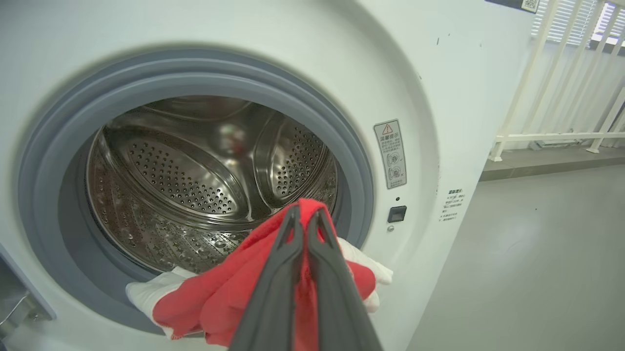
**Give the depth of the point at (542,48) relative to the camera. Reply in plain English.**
127.5 centimeters, roughly.

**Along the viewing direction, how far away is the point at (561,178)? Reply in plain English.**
I'd say 150.6 centimeters.

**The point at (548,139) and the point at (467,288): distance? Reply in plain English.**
Around 168.4 centimeters, point to point.

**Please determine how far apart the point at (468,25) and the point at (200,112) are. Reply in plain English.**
I get 48.8 centimeters.

